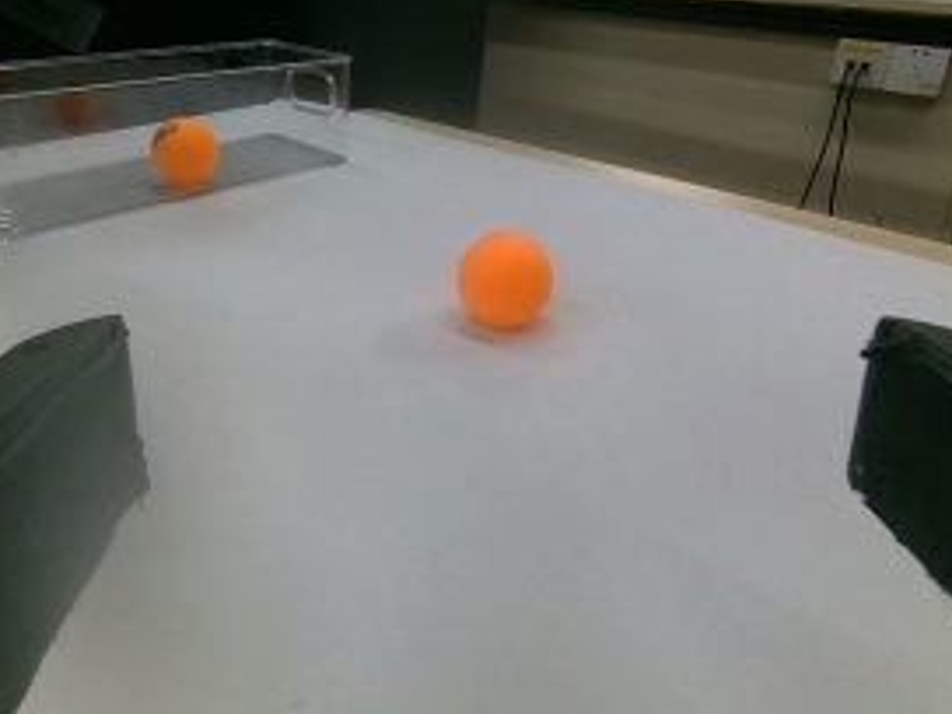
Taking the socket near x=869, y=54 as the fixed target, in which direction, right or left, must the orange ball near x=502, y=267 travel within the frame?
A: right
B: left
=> A
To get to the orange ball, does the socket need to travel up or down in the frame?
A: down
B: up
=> A
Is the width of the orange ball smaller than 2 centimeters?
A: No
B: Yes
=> A
